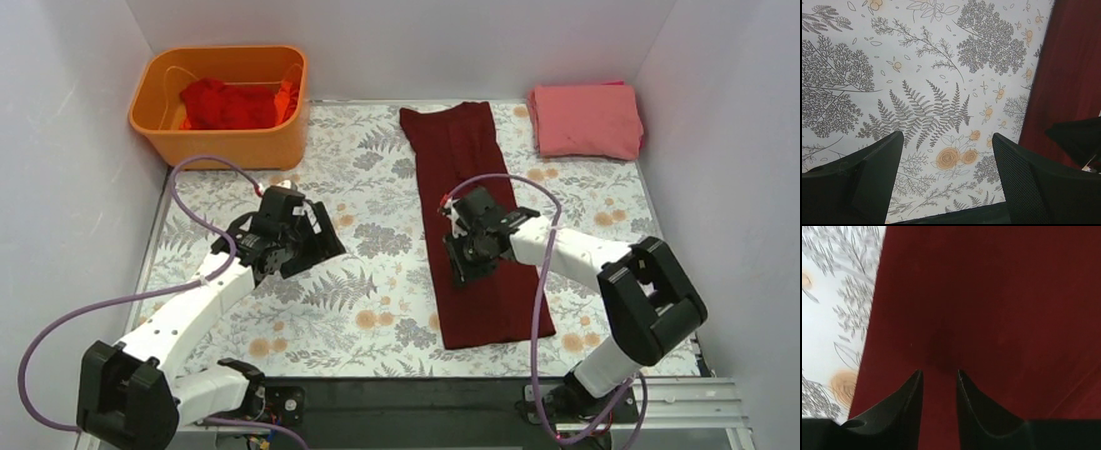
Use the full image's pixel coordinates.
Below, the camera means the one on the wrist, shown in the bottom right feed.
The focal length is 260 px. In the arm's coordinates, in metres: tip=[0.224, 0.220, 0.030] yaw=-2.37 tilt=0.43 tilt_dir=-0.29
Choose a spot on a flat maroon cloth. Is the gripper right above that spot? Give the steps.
Flat maroon cloth: at (1013, 267)
Where the gripper would land: (942, 366)
Error right in the picture ≈ 0.035 m
Error up in the picture ≈ 0.061 m
Picture right, in the arm's axes = (cos(yaw), sin(yaw)) = (cos(-2.37), sin(-2.37)) = (-0.717, -0.697)
Picture up, in the arm's axes = (-sin(yaw), cos(yaw)) = (0.697, -0.717)
Move = error right × picture right + error up × picture up = 0.035 × (-0.717, -0.697) + 0.061 × (0.697, -0.717) = (0.017, -0.068) m
Target = tip + move = (0.224, 0.220) + (0.017, -0.068) = (0.241, 0.152) m
Length of the move = √(0.017² + (-0.068)²) = 0.070 m
Lined up (within 0.02 m)? 0.070 ≥ 0.02, so no
